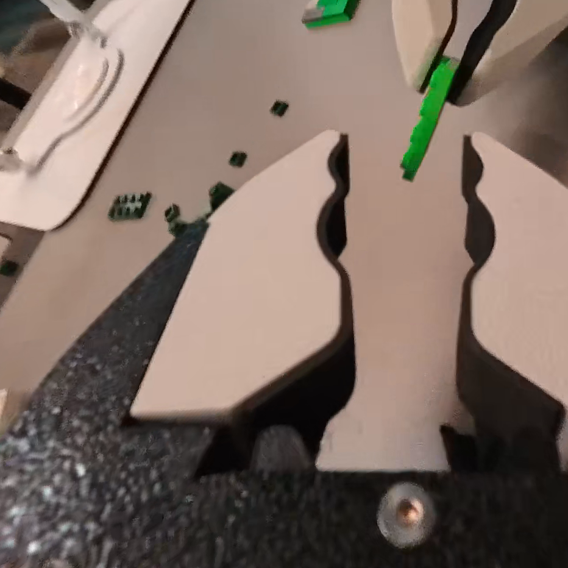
> Is the surface at (x=503, y=75) nearer than 2 inches to the camera or not?
No
> Find the distance between the surface at (x=286, y=356) and the surface at (x=484, y=305).
1.2 inches
> Tell me which of the surface at (x=286, y=356) and the plate seen at (x=428, y=119) sits nearer to the lens.
The surface at (x=286, y=356)
> I'd like the distance from the camera to the surface at (x=80, y=39).
19.1 inches
> Is the separation between the surface at (x=499, y=306) and the camera under 4 inches?
Yes
> The surface at (x=46, y=472) and the surface at (x=255, y=119): which one is nearer to the camera?
The surface at (x=46, y=472)
